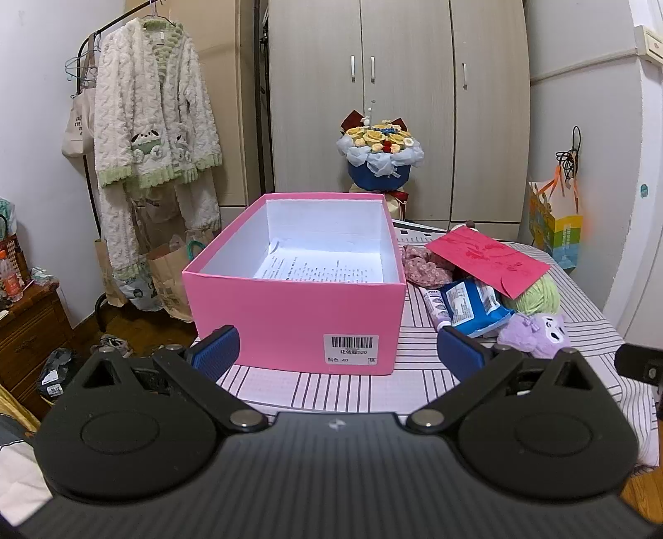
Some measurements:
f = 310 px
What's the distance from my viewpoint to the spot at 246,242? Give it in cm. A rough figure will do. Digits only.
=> 43
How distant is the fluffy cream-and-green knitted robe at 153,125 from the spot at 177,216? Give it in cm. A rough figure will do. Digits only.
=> 56
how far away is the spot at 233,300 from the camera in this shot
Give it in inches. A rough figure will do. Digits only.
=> 10
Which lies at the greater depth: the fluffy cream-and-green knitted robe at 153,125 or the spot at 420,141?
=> spot at 420,141
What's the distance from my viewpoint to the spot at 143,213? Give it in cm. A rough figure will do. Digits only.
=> 134
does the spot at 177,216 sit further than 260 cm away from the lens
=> Nope
